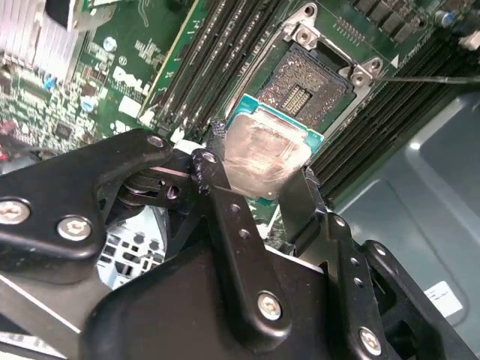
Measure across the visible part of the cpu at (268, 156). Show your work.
Actual size ≈ 4.0 cm
Opposite edges: (225, 131), (294, 171)
Size in the image = √((294 - 225)² + (171 - 131)²) = 80 px
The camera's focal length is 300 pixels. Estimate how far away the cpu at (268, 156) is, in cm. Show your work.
Distance from the camera = focal length · actual size / size in the image = 300 · 4.0 / 80 = 15.0 cm
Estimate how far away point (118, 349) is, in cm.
4.9
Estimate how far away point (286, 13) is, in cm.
17.4
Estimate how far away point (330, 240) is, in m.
0.10
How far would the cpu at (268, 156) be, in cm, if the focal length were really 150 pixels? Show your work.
Distance from the camera = focal length · actual size / size in the image = 150 · 4.0 / 80 = 7.5 cm
